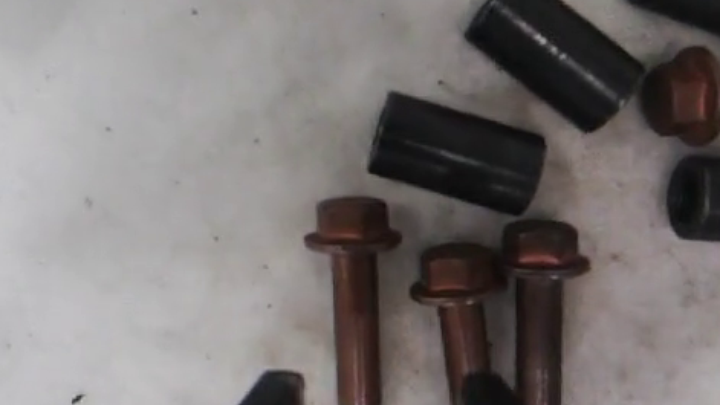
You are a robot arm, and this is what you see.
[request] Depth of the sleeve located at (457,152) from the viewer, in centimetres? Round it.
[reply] ~15 cm.
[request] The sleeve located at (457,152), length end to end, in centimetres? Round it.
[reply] ~3 cm.
